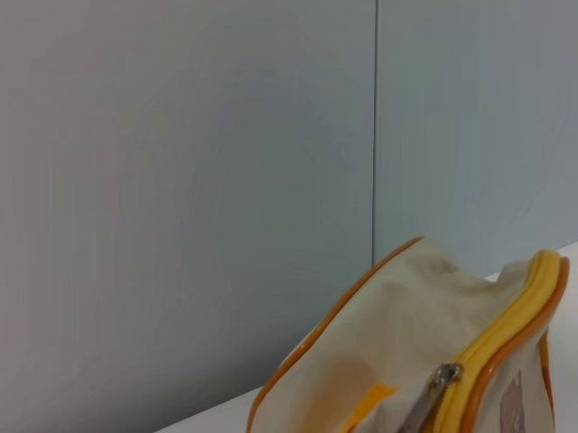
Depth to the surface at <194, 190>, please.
0.367 metres
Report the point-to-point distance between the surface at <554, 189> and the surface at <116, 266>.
0.523 metres
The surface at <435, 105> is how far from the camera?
0.493 metres
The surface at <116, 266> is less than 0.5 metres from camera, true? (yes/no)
yes
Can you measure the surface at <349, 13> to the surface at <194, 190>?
0.181 metres
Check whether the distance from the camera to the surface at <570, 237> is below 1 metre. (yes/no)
yes
